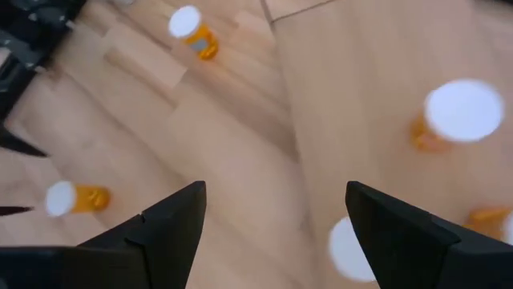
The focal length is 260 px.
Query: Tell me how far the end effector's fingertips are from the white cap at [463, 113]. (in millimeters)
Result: 160
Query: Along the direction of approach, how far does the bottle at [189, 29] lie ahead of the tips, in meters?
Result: 0.269
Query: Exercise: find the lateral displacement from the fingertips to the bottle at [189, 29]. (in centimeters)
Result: left 9.4
